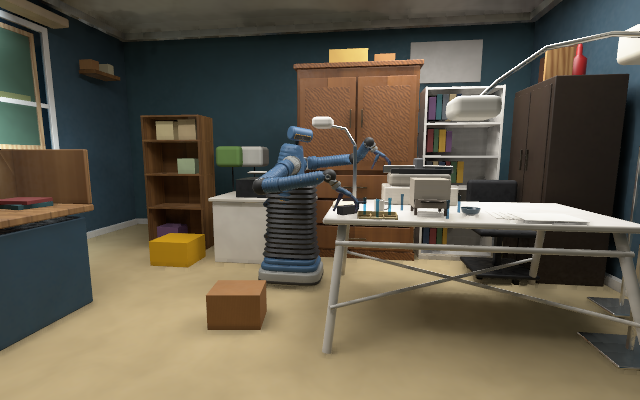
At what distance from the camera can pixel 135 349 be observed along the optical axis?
193.2 centimetres

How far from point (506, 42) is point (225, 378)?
5.07 meters

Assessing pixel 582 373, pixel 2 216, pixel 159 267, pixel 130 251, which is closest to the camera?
pixel 582 373

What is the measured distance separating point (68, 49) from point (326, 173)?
14.210 ft

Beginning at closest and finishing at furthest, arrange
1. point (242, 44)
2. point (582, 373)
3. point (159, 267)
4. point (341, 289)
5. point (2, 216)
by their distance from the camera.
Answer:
point (582, 373) < point (2, 216) < point (341, 289) < point (159, 267) < point (242, 44)

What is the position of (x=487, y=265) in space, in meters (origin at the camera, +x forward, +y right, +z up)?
(3.159, 1.619, -0.633)

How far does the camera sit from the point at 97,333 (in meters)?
2.10

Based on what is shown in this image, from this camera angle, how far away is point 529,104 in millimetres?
3104

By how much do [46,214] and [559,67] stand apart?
4.15 metres

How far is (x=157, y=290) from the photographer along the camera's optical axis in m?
2.78

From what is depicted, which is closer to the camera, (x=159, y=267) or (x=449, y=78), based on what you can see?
(x=159, y=267)

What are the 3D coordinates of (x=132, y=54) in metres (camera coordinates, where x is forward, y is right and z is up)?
(5.139, -2.948, 2.287)

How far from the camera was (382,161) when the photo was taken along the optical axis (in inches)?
136.36

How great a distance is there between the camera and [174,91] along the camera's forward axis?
5.13 m

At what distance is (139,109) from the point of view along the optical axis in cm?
524.4

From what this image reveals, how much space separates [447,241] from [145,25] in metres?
5.12

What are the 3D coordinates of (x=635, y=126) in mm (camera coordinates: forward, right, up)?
(2690, 2596, 605)

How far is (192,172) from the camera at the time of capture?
154.09 inches

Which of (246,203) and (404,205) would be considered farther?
(246,203)

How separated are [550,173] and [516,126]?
2.508ft

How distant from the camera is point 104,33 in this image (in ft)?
15.64

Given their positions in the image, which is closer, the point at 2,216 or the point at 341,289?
the point at 2,216

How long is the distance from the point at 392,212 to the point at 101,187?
4552 mm
